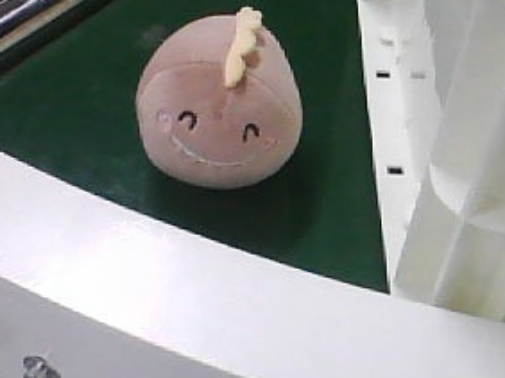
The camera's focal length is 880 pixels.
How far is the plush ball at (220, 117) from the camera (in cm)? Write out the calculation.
Actual size ≈ 8.2 cm
Opposite edges: (196, 21), (237, 186)
Size in pixels = √((237 - 196)² + (186 - 21)²) = 170 px
Distance from the camera = focal length · actual size / size in pixels = 880 · 8.2 / 170 = 42.4 cm
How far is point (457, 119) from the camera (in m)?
0.318
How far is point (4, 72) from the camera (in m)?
0.544
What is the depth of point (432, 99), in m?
0.462
